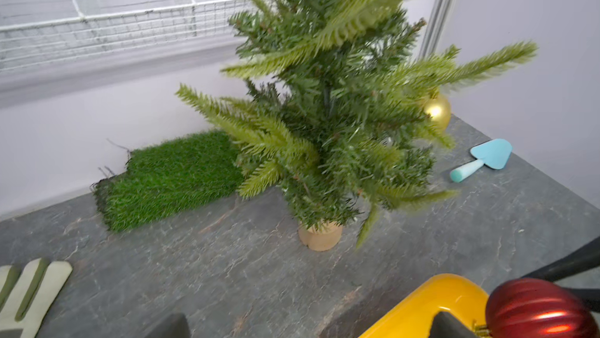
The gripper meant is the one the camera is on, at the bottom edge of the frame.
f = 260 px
The red ornament at pixel (539, 320) is positioned to the gripper's right.
Looking down the gripper's axis, the fingertips are behind the red ornament at pixel (539, 320) by 3.1 cm.
